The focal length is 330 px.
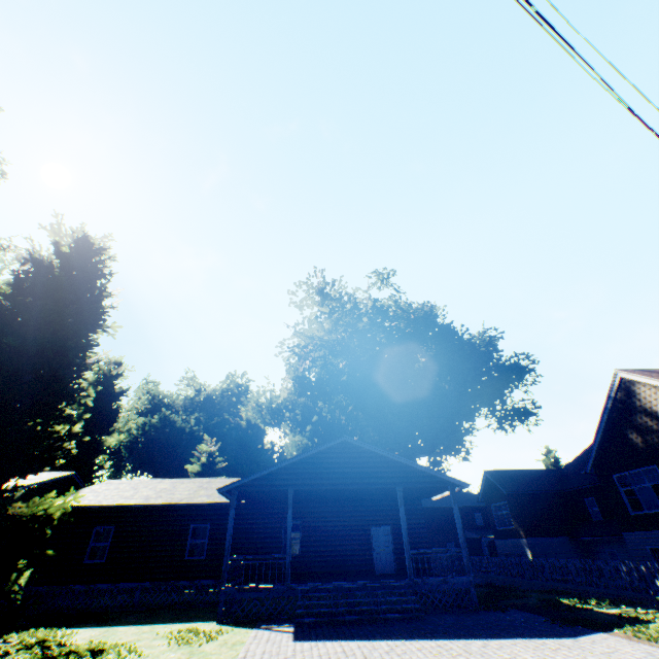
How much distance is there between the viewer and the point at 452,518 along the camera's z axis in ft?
157

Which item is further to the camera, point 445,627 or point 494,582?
point 494,582

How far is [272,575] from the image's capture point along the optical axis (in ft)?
56.1

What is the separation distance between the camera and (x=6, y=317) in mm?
9930

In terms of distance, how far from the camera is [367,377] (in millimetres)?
34062

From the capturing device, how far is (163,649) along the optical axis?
363 inches

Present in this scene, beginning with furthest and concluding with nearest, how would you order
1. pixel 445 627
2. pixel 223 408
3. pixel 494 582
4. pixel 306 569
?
pixel 223 408
pixel 494 582
pixel 306 569
pixel 445 627

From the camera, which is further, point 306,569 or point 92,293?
point 306,569

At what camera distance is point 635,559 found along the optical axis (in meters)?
18.1

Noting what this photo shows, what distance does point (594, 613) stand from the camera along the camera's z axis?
39.0ft

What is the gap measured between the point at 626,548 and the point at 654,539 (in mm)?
9228

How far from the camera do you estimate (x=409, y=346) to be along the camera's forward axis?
3139 cm

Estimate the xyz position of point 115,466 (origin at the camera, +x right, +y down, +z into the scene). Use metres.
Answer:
(-36.70, 23.61, 56.59)

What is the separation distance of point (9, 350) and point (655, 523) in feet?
95.5

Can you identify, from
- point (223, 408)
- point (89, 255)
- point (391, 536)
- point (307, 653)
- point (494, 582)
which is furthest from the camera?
point (223, 408)

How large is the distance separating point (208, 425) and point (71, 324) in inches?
2121

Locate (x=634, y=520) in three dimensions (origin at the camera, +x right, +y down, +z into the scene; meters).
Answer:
(16.87, 10.55, 18.20)

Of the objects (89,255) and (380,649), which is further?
(89,255)

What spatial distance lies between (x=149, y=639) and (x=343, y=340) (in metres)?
26.3

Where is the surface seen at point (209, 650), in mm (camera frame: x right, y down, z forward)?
(-3262, 8723, 8961)

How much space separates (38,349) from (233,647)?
403 inches

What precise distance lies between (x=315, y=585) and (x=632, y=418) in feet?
62.4

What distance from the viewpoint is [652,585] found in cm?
1497
